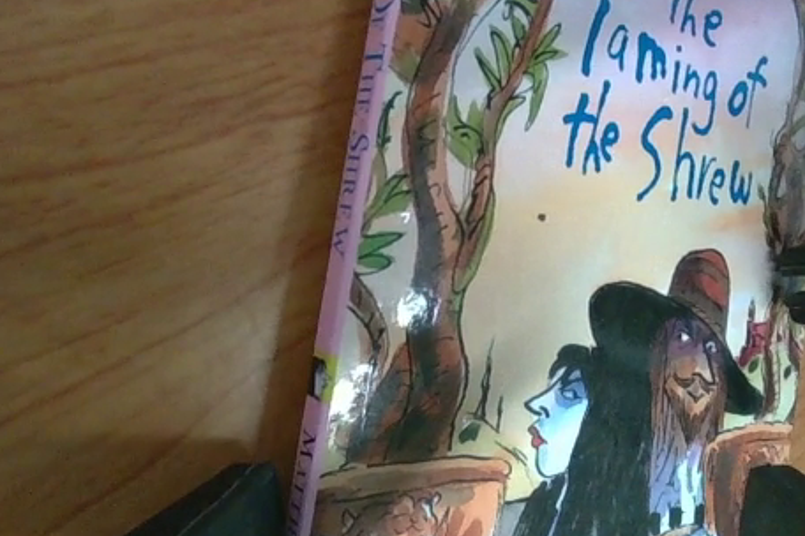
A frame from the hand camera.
How far must the arm move sideways so the gripper is aligned with the book cover at (615, 39)?
0.017 metres right
Would the book cover at (615, 39) remain out ahead of the end effector after it moves 0.079 metres forward?
1: No
2: Yes
1
